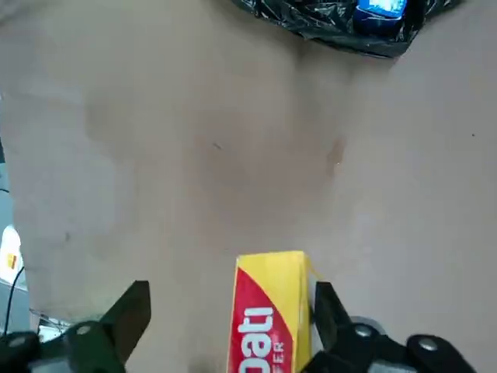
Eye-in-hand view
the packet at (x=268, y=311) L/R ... right
